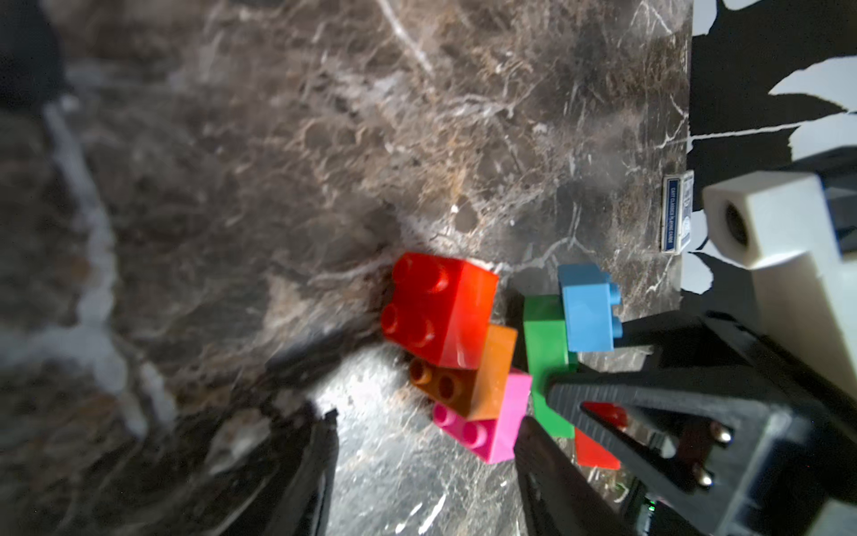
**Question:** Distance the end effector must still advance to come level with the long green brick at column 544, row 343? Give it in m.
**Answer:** 0.054 m

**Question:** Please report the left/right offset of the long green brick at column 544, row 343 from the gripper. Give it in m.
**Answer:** right 0.062 m

